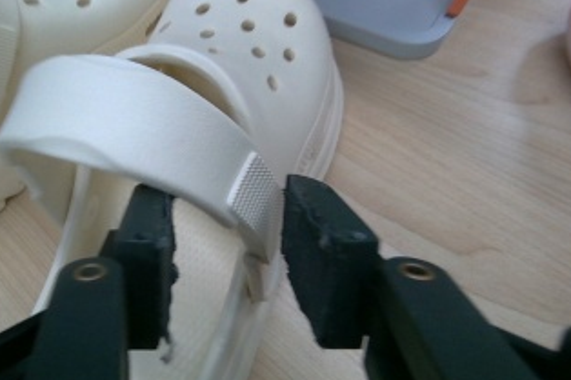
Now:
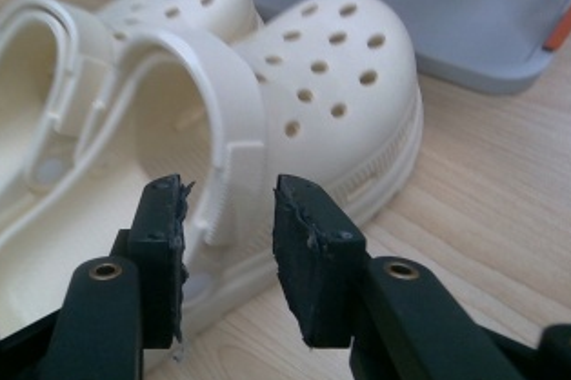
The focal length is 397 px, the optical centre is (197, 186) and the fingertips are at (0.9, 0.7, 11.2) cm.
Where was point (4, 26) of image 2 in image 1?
out of view
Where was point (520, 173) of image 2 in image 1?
[421, 132]
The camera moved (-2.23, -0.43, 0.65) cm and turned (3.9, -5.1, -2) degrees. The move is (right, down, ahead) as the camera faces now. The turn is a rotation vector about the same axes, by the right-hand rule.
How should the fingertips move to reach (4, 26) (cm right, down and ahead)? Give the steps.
Same point in image 1: out of view, so can't triangulate
Depth ≈ 20.4 cm
Right of the camera = (x - centre x) · depth / focal length = (4 - 197) · 20.4 / 397 = -9.9 cm
Down from the camera = (y - centre y) · depth / focal length = (26 - 186) · 20.4 / 397 = -8.2 cm
Offset = (right, down, depth) - fingertips = (-9.9, -8.2, 20.4) - (0.9, 0.7, 11.2) = (-10.8, -8.9, 9.2) cm
Between the fingers? no
